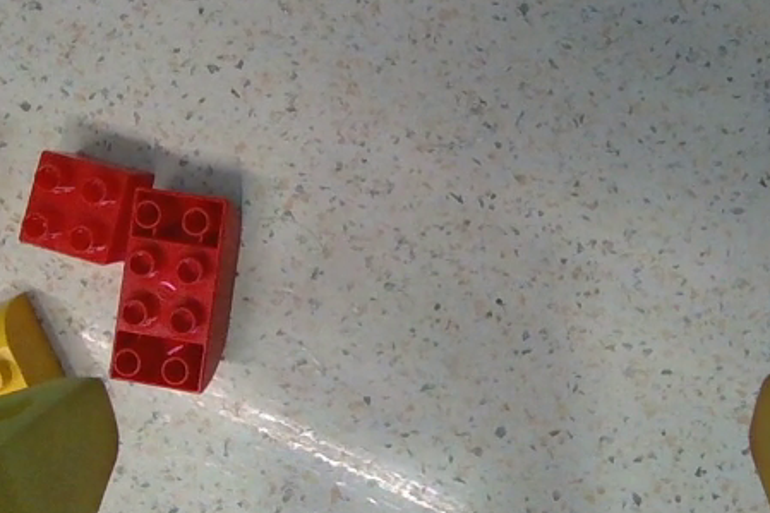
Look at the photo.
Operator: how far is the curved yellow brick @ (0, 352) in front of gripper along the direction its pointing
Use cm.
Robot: Approximately 10.0 centimeters.
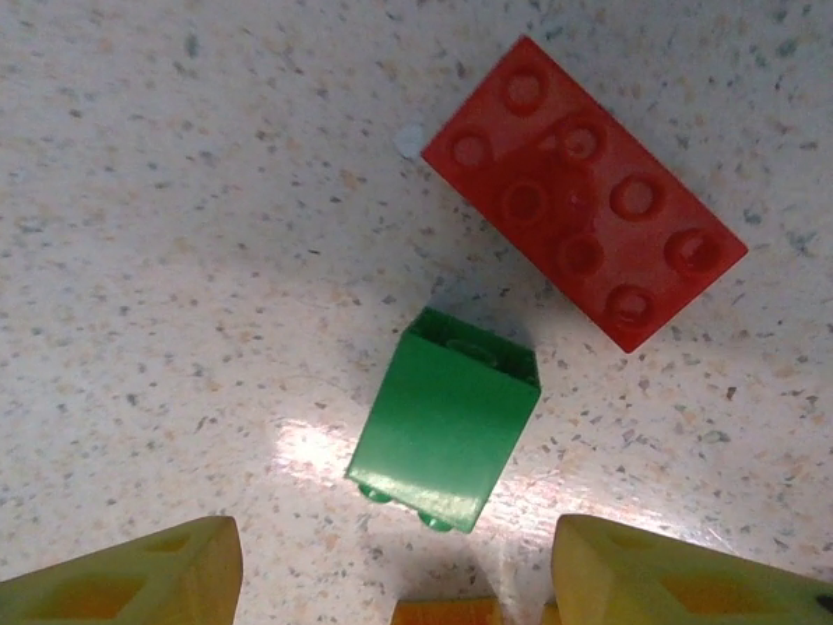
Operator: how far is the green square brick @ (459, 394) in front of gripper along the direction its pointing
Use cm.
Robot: Approximately 3.2 centimeters.
